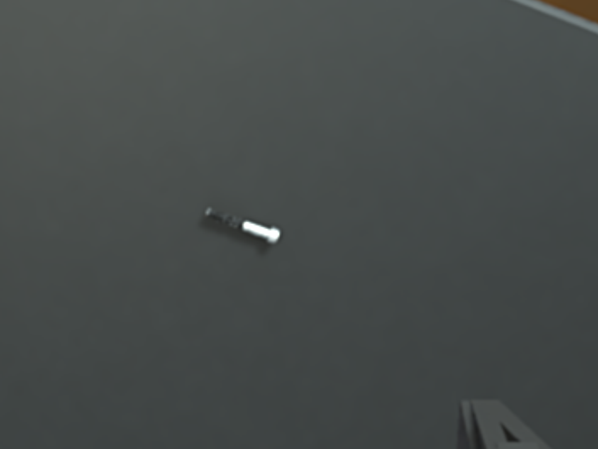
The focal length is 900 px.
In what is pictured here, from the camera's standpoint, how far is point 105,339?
37.2 cm

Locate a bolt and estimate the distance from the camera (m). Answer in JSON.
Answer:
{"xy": [246, 226], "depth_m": 0.348}

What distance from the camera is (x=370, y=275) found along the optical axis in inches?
14.17

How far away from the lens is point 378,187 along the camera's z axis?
34.6 centimetres

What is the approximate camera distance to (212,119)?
337mm

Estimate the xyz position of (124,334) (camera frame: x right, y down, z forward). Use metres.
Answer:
(-0.070, 0.044, 0.371)

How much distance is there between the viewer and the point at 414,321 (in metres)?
0.367

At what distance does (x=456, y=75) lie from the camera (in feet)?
1.081

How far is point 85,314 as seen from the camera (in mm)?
368

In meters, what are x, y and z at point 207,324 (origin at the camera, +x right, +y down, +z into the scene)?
(-0.037, 0.040, 0.369)

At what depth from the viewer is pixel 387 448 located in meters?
0.390
